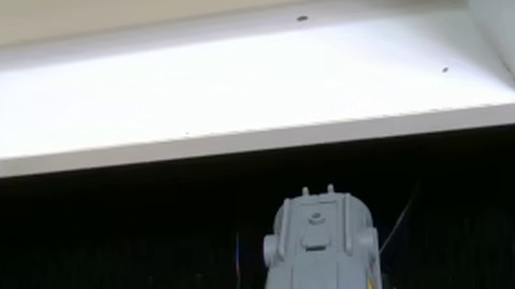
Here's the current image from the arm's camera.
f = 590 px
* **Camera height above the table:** 23cm
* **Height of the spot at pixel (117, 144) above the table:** 9cm
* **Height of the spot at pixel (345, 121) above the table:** 9cm
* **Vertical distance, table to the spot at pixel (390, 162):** 0cm
